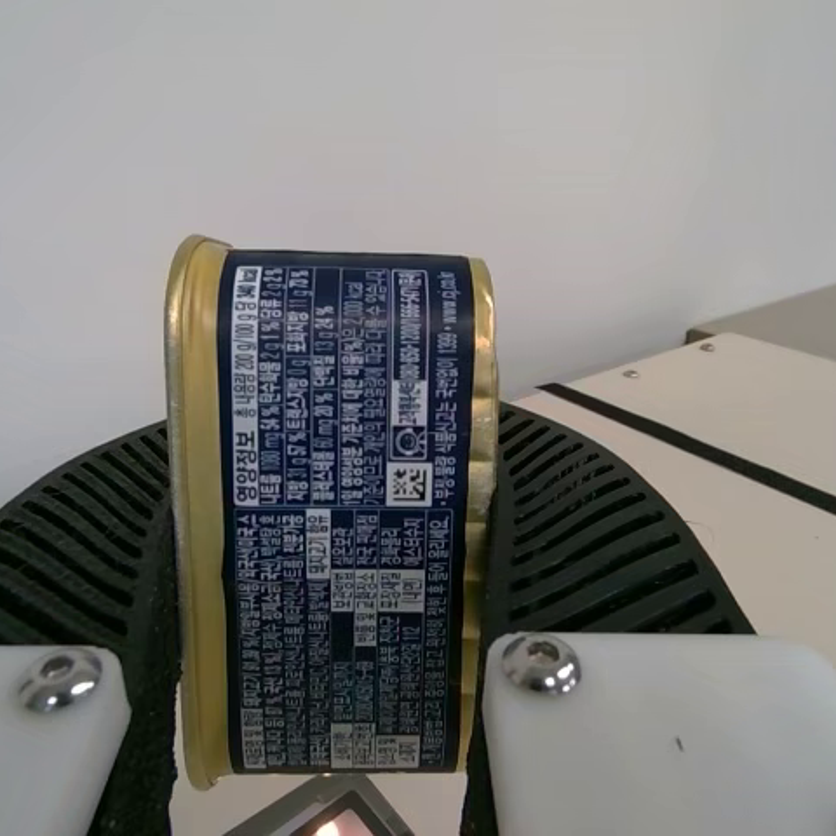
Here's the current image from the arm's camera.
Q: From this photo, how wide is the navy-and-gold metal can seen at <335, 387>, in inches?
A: Close to 1.8 inches.
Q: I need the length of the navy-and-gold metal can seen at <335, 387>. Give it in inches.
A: About 3.2 inches.
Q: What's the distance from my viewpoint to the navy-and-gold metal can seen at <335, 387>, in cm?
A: 9.6 centimeters or so.
